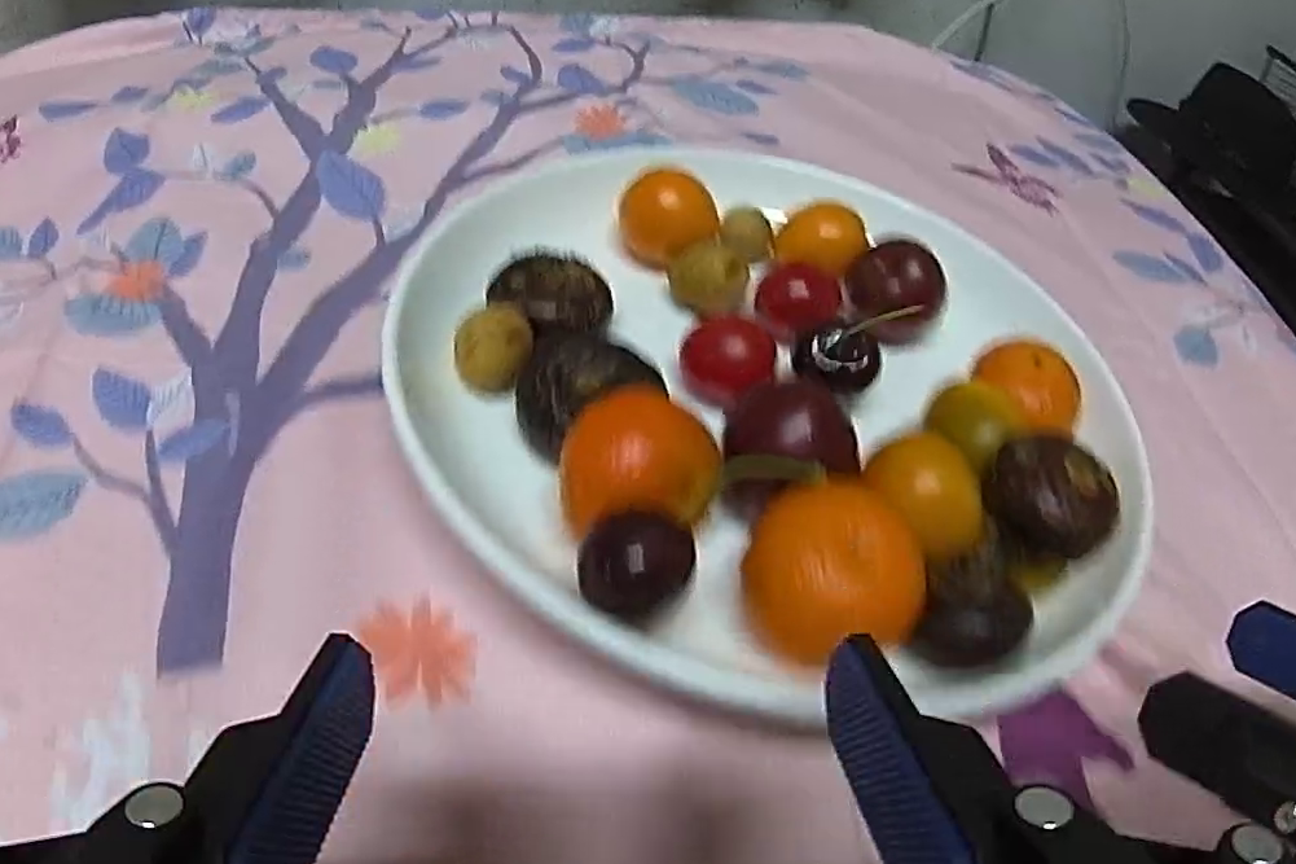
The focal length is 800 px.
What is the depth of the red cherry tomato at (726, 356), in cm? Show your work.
Actual span ~ 3.0 cm
Endpoints: (686, 384), (765, 331)
Apparent span = sqrt((765 - 686)**2 + (384 - 331)**2) = 95 px
Depth = focal length * actual span / apparent span = 800 * 3.0 / 95 = 25.3 cm
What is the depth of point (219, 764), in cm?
8.2
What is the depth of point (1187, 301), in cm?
35.2
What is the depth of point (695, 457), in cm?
19.5
